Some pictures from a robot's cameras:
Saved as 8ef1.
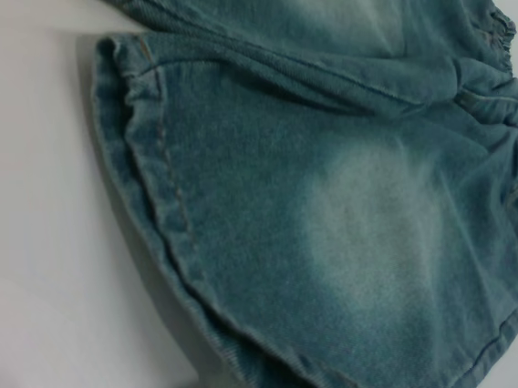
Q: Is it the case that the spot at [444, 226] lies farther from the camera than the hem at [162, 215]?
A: Yes
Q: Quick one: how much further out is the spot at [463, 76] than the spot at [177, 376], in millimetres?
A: 179
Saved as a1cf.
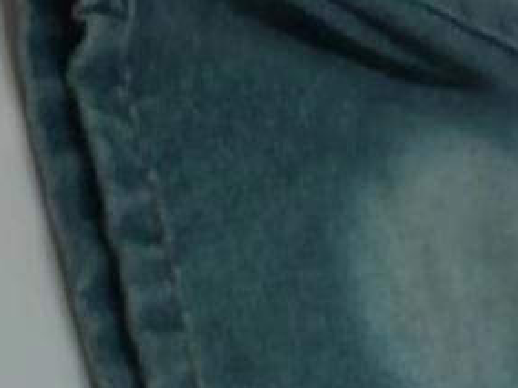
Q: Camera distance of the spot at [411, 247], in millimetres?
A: 296
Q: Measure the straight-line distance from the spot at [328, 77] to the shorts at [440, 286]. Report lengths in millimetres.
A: 67
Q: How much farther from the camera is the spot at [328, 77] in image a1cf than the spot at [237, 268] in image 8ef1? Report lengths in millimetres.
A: 79
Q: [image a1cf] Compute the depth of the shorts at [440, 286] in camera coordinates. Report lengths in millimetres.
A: 303
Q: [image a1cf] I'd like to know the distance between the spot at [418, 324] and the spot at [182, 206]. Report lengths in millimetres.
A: 91
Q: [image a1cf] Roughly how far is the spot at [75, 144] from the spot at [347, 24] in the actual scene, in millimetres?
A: 94
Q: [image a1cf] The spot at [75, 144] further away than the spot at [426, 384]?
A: No
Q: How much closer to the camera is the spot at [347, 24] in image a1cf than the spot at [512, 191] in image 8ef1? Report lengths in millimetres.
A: 212
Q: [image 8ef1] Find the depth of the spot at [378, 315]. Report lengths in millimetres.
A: 269
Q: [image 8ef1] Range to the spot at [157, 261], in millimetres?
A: 176
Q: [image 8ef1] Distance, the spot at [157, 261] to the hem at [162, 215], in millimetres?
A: 15
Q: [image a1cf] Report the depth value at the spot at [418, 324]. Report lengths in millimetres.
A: 289
